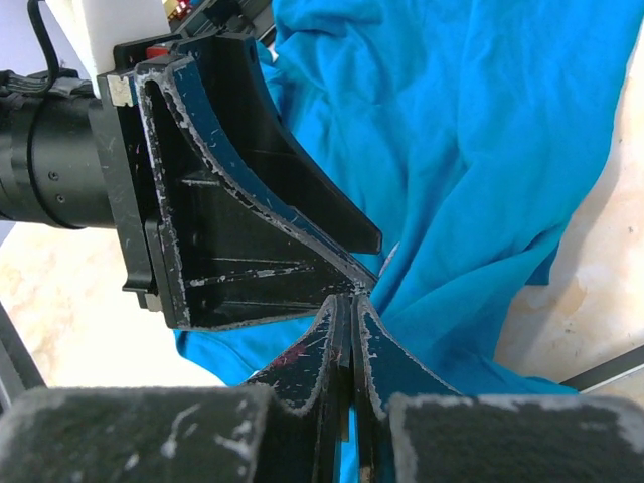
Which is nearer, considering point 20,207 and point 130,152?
point 130,152

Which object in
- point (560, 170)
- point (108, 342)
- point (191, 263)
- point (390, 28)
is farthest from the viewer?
point (108, 342)

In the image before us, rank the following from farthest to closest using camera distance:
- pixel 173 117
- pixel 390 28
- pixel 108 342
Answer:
1. pixel 108 342
2. pixel 390 28
3. pixel 173 117

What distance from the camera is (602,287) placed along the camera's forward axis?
0.204m

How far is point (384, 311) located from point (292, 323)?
3.05 inches

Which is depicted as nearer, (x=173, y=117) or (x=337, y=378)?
(x=337, y=378)

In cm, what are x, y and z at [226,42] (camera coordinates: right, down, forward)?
(-3.8, -8.1, 18.1)

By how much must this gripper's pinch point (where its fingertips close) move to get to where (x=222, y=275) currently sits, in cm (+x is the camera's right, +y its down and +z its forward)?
(-4.8, -0.8, 2.4)

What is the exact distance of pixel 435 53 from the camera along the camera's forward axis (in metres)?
0.318

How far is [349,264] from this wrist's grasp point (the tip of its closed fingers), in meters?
0.028

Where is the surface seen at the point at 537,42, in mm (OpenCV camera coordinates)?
(139, -128, 267)

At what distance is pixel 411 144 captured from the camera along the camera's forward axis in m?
0.301

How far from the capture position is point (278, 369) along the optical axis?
85mm

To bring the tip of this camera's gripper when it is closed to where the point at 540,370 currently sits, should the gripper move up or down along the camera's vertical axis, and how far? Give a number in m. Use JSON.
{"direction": "down", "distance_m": 0.043}

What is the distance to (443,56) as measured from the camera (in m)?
0.313

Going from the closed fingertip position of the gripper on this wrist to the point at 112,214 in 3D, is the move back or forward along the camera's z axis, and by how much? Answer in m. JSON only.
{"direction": "forward", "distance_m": 0.024}

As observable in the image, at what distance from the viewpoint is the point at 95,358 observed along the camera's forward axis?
16.43 inches

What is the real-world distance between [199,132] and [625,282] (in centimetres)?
20.3

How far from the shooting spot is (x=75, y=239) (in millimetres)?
526

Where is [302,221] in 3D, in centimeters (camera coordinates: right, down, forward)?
(-0.7, -0.7, 16.7)

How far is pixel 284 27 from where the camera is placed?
381 millimetres

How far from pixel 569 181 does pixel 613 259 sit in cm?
4.6

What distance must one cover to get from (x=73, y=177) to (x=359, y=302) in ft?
0.375

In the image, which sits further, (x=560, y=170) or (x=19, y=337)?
(x=19, y=337)

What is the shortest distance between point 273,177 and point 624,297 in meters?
0.178

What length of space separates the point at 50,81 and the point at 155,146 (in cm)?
6.9

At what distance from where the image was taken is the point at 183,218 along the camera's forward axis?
0.157 metres
